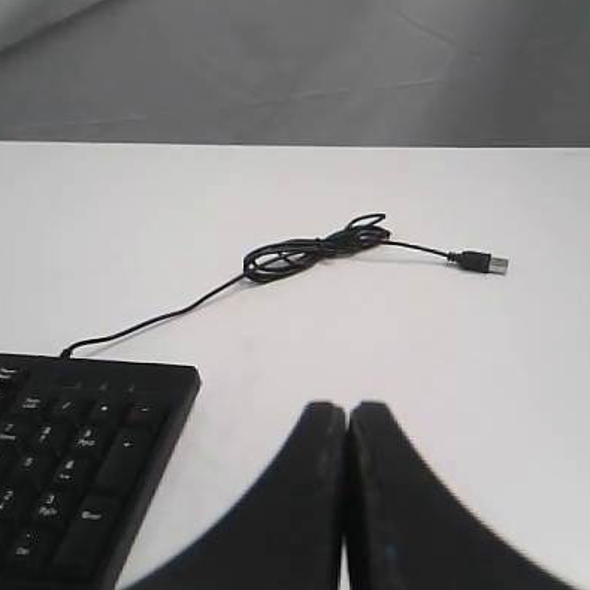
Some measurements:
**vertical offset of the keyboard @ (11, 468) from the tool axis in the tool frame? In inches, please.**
4 down

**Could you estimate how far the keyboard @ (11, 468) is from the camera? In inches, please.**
12

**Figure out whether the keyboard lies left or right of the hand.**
left

